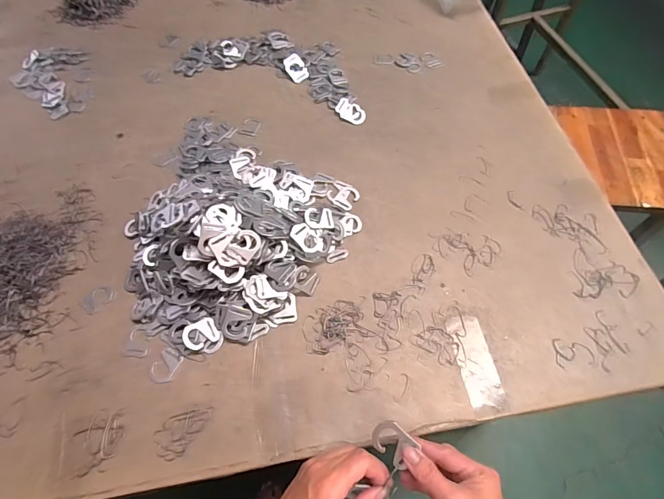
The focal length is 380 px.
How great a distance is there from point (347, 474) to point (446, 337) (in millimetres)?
252

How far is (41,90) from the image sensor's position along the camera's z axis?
2.505 ft

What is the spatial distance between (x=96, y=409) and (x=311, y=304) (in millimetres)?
308

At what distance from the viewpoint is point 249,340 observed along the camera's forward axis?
528 mm

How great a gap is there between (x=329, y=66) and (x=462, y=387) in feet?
2.15

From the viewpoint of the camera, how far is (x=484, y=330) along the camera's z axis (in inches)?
20.92

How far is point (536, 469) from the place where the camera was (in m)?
1.11

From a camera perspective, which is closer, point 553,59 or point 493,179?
point 493,179

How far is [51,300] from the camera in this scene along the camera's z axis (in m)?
0.57

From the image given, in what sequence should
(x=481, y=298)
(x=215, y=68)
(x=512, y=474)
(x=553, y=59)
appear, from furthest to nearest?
(x=553, y=59) > (x=512, y=474) > (x=215, y=68) > (x=481, y=298)

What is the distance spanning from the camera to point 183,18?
87.1cm

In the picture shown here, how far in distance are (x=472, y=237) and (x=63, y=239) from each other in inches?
25.52

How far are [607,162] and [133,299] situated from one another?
3.305ft

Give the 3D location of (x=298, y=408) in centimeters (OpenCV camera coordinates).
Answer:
(-4.3, 20.3, 49.0)

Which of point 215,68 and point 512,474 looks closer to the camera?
point 215,68

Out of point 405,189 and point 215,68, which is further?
point 215,68

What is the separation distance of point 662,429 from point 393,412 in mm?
1210

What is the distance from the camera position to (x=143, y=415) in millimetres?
493

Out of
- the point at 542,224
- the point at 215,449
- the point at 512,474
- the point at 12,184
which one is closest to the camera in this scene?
the point at 215,449

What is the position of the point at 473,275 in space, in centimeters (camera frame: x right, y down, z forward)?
(21.1, 3.9, 57.3)

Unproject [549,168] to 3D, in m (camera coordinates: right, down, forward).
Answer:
(0.370, -0.138, 0.652)

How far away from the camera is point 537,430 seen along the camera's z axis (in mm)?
1148

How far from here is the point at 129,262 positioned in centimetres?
58.5
